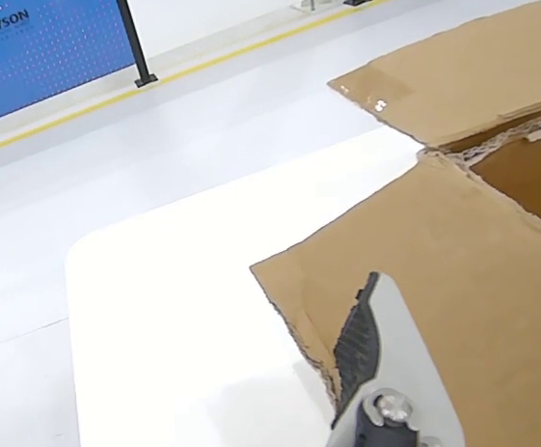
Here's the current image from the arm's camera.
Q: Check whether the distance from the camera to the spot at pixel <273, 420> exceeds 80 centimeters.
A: No
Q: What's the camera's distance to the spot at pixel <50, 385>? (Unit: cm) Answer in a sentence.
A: The range from the camera to the spot at pixel <50, 385> is 124.7 centimeters.
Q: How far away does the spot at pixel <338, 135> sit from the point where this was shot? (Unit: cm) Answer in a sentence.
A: Looking through the camera, the spot at pixel <338, 135> is about 207.1 centimeters away.
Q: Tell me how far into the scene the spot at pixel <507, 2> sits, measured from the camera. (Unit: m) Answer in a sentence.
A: From where the picture was taken, the spot at pixel <507, 2> is about 2.854 meters away.
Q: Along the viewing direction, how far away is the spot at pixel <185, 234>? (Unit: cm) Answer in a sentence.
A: The estimated depth of the spot at pixel <185, 234> from the camera is 52.0 centimeters.
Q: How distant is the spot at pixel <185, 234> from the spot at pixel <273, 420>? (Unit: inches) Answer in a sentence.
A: Measured in 3D, the distance from the spot at pixel <273, 420> to the spot at pixel <185, 234> is 9.4 inches.
